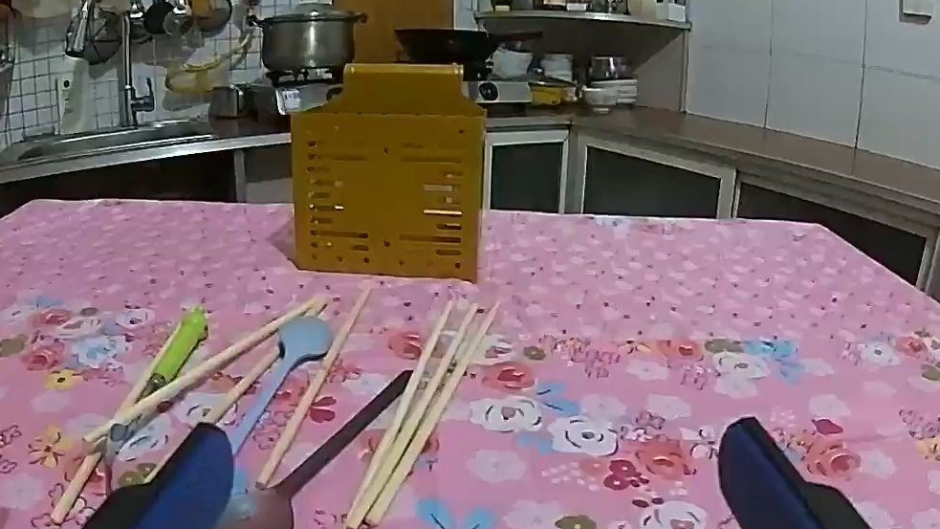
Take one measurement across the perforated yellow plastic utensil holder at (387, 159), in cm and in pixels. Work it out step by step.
Actual span ≈ 15.2 cm
Edges: (291, 168), (483, 173)
Apparent span = sqrt((483 - 291)^2 + (173 - 168)^2) = 192 px
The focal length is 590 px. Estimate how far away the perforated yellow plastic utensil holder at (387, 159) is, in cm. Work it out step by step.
Distance = focal length * actual span / apparent span = 590 * 15.2 / 192 = 46.7 cm
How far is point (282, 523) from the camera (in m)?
0.206
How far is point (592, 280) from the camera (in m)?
0.465
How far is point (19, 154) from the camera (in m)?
1.064
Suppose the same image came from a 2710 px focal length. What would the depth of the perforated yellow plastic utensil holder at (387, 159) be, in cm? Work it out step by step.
Distance = focal length * actual span / apparent span = 2710 * 15.2 / 192 = 214.5 cm
